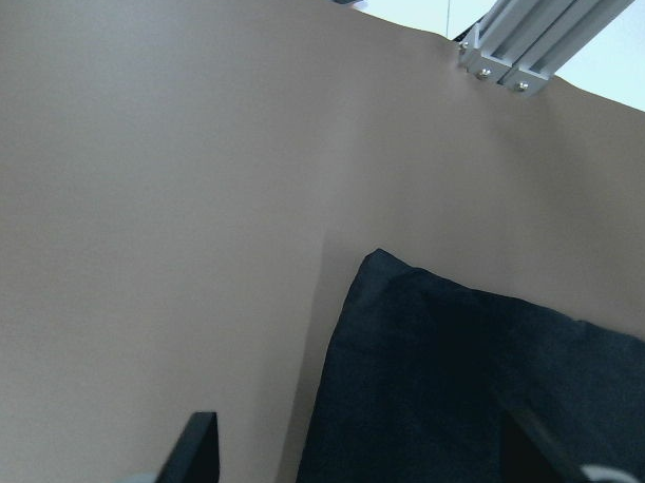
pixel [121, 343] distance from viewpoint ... 25.7 cm.
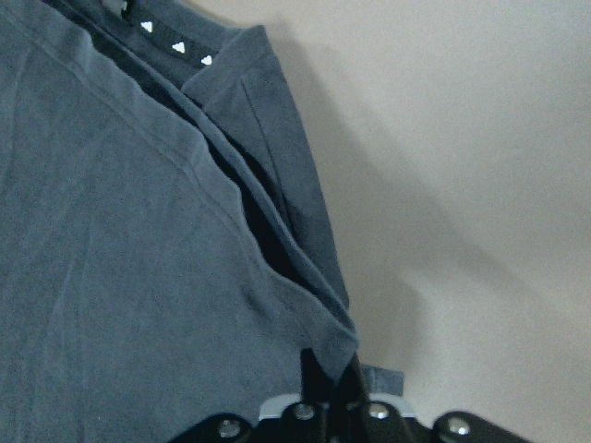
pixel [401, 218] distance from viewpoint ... 21.2 cm.
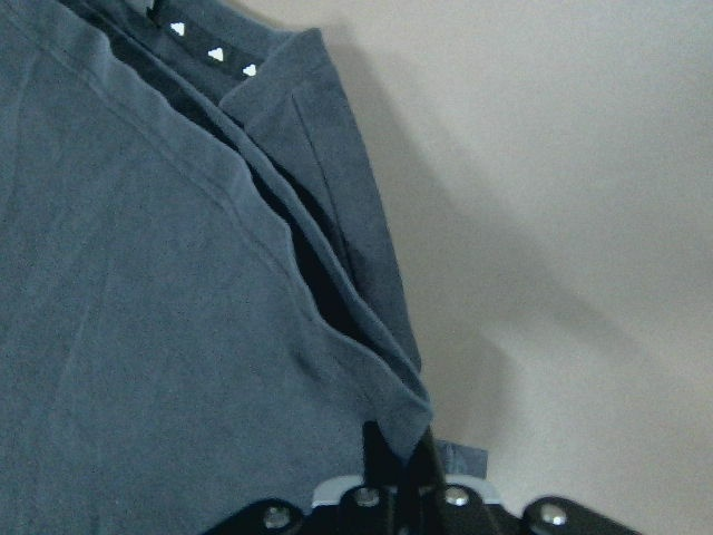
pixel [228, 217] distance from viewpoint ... 20.5 cm.
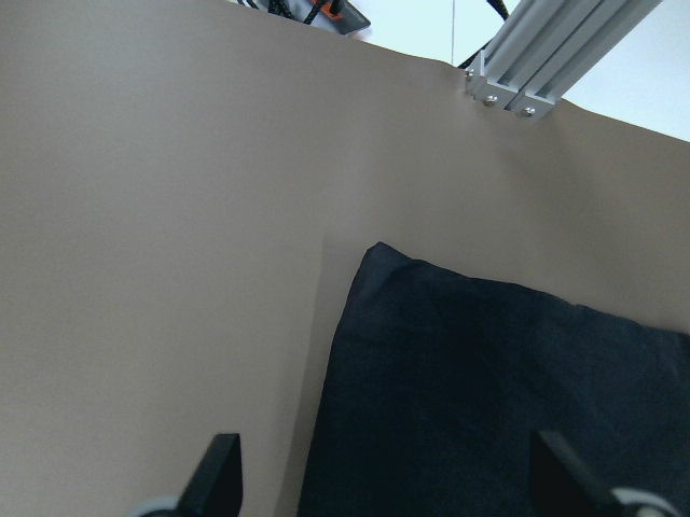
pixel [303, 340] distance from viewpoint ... 29.2 cm.
